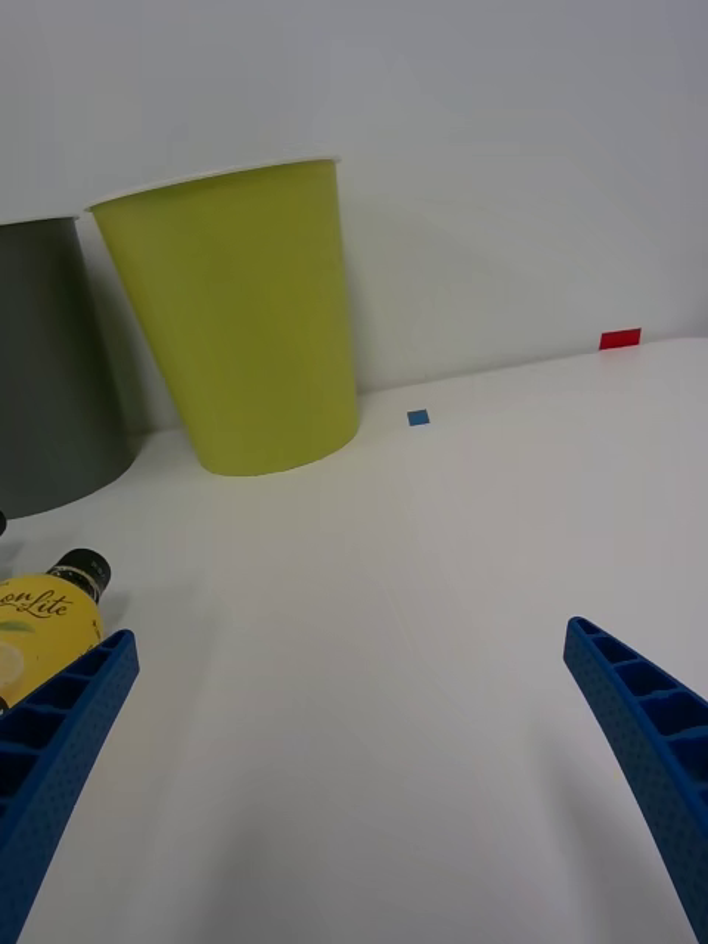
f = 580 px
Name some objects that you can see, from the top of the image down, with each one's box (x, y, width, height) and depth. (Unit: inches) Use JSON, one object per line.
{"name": "yellow-green bin", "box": [90, 159, 268, 316], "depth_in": 16.6}
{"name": "dark gray bin", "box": [0, 218, 133, 300], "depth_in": 20.0}
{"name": "yellow bottle", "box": [0, 549, 111, 165], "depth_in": 10.3}

